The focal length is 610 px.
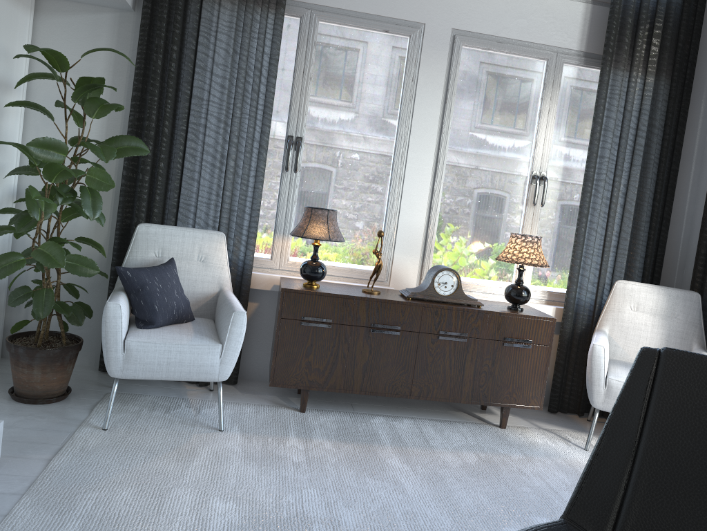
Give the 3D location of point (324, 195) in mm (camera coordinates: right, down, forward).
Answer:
(-160, -254, 3415)

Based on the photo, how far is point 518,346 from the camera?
3.08m

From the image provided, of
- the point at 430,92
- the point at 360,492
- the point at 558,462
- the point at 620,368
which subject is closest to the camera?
the point at 360,492

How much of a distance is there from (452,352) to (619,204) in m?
1.38

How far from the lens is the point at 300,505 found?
210 centimetres

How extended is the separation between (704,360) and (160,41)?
2.75 m

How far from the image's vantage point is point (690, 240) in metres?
3.69

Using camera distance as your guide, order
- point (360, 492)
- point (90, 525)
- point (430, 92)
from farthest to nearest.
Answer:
point (430, 92) → point (360, 492) → point (90, 525)

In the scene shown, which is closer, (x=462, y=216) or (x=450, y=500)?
(x=450, y=500)

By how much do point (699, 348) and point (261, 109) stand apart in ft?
8.63

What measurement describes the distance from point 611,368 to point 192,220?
2.30 m

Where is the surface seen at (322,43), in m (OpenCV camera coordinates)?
(-0.17, -1.08, 3.35)

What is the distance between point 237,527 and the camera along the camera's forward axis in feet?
6.26

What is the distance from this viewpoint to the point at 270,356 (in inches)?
135

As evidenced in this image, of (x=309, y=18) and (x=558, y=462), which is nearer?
(x=558, y=462)

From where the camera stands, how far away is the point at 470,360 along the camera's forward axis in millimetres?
3062

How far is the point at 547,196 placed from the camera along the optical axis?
11.8 feet

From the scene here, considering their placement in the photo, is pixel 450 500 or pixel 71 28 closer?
pixel 450 500

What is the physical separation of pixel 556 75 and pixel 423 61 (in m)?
0.78

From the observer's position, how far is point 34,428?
2443 millimetres

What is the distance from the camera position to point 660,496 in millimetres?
1310

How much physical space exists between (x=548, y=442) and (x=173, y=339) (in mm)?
1885

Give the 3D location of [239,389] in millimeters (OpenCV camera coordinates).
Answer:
(-605, 785, 3237)
